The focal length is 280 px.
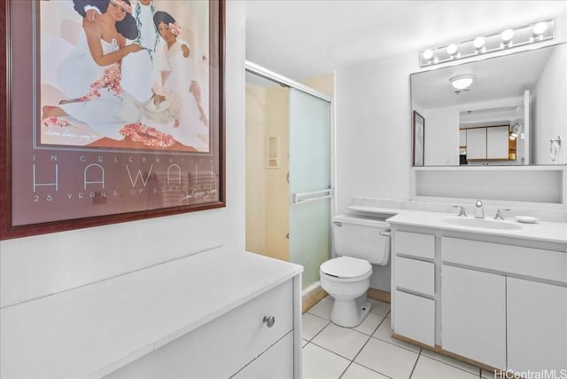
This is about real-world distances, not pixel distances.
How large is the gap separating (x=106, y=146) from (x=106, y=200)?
17 cm

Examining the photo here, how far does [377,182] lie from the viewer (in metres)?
2.69

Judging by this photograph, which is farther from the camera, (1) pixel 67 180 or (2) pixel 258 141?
(2) pixel 258 141

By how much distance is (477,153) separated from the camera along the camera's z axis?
87.3 inches

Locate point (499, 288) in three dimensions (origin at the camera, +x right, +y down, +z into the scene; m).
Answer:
(1.26, 0.58, 1.63)

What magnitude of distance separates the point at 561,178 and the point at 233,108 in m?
2.26

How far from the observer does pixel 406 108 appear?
8.27ft

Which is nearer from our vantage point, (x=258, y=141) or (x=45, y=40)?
(x=45, y=40)

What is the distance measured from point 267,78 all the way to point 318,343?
198 centimetres

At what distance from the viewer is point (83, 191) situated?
0.85 meters

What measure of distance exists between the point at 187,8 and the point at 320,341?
2.16 meters

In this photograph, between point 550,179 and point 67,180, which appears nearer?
point 67,180

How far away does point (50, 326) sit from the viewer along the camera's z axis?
2.17 ft

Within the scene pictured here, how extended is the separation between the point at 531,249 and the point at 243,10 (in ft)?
6.54

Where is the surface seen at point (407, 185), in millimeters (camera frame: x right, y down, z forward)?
(1117, -40, 2537)

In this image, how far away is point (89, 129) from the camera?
0.86m

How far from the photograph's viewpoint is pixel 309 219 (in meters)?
2.70

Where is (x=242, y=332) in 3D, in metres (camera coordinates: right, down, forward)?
(-0.12, 0.43, 0.85)

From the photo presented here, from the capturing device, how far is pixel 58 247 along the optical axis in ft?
2.72

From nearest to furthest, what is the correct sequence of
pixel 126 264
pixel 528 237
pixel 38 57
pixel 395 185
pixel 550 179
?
pixel 38 57 → pixel 126 264 → pixel 528 237 → pixel 550 179 → pixel 395 185

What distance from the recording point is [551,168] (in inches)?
75.5

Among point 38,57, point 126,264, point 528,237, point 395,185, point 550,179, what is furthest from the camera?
point 395,185

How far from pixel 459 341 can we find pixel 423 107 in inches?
70.7
